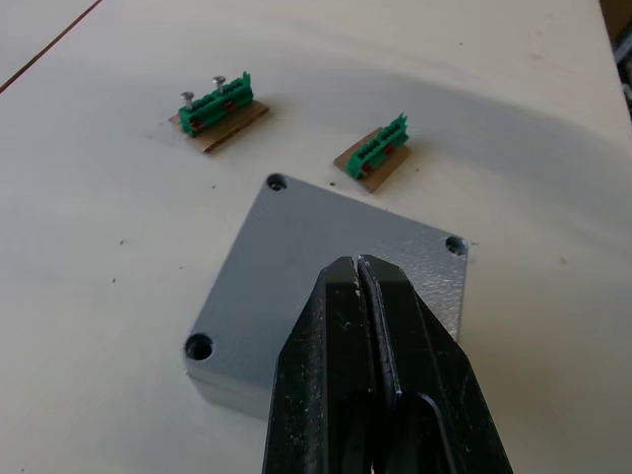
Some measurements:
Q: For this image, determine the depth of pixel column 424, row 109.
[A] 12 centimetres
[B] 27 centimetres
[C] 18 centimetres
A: B
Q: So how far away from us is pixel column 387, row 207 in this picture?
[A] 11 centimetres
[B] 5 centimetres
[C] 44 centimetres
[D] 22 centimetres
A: D
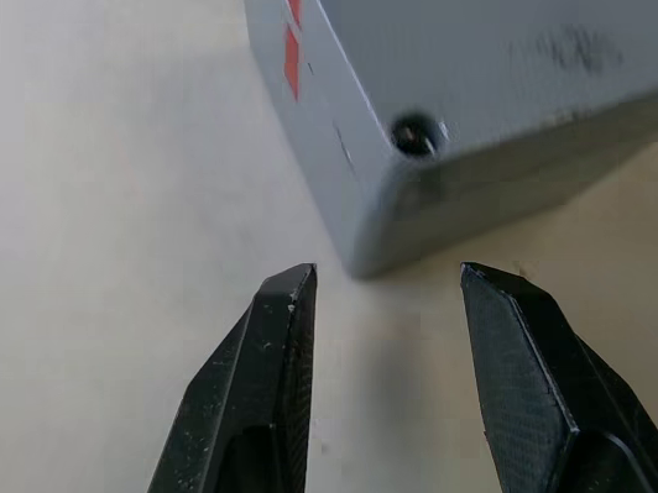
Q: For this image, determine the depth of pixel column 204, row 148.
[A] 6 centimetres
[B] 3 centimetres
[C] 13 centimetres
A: C
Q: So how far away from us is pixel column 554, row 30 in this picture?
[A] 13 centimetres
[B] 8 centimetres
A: B
